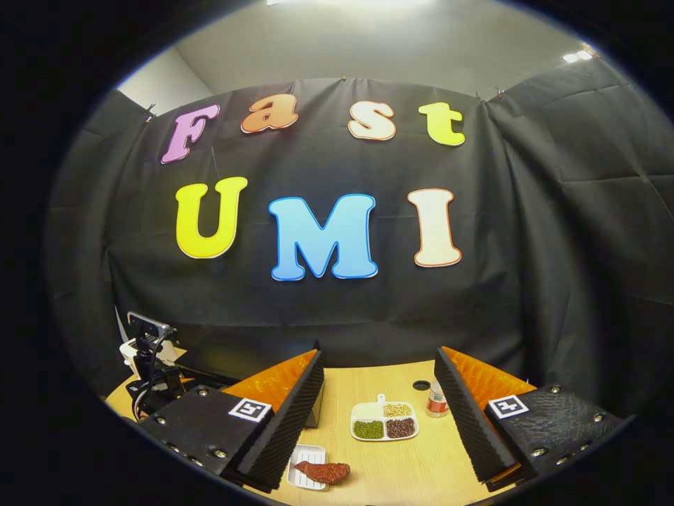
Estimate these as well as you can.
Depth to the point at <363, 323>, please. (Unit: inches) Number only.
27

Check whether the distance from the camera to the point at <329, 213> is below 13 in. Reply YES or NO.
NO.

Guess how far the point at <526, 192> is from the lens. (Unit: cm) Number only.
54

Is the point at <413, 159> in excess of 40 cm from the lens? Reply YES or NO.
YES.

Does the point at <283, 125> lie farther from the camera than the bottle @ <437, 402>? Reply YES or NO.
YES.

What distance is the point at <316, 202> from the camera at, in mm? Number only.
692

